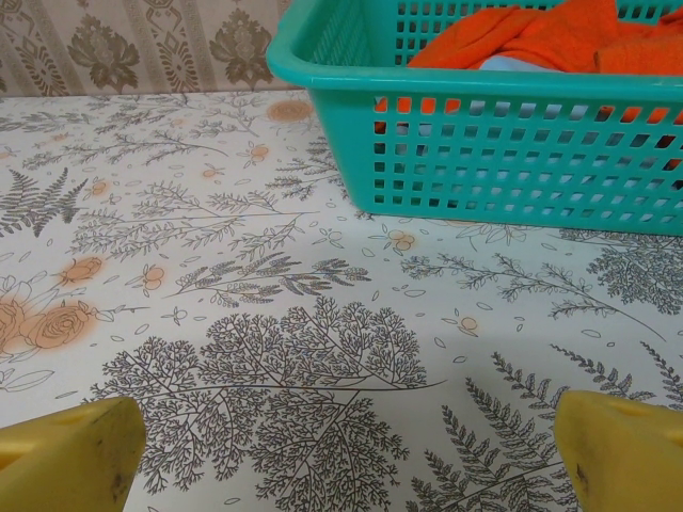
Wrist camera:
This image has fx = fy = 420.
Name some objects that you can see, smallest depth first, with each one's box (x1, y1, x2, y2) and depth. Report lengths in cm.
1. teal plastic basket: [268, 0, 683, 235]; 19.5 cm
2. white cloth: [480, 55, 561, 73]; 22.6 cm
3. orange cloth: [409, 0, 683, 76]; 27.8 cm

